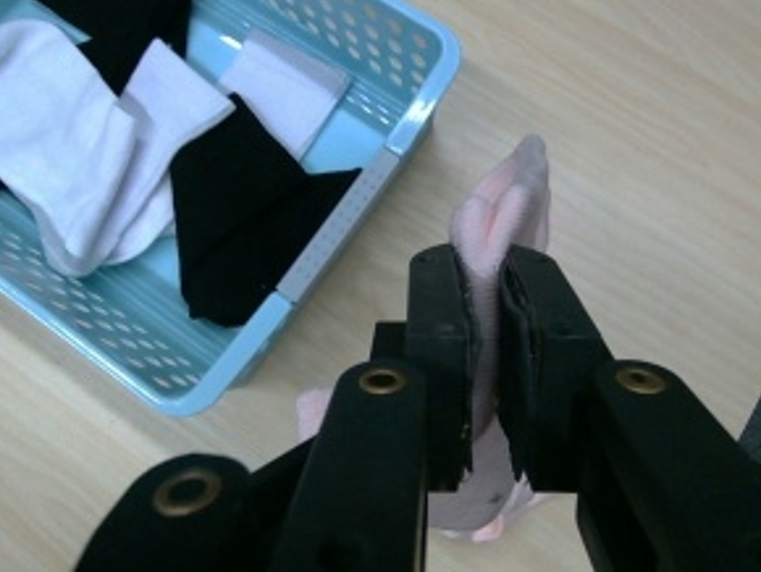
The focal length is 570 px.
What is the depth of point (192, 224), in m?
0.306
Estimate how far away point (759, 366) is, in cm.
31.4
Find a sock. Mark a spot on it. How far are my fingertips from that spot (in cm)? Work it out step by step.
Where the fingertips would meet: at (471, 290), depth: about 11.2 cm
Sock: at (289, 87), depth: about 34.2 cm
Ahead = object depth - fingertip depth = 34.2 - 11.2 = 23.0 cm
Right of the fingertips: about -9.1 cm
Down from the fingertips: about -10.8 cm
Total distance = sqrt(ahead^2 + right^2 + down^2) = sqrt(23.0^2 + (-9.1)^2 + (-10.8)^2) = 27.0 cm
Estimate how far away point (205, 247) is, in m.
0.301
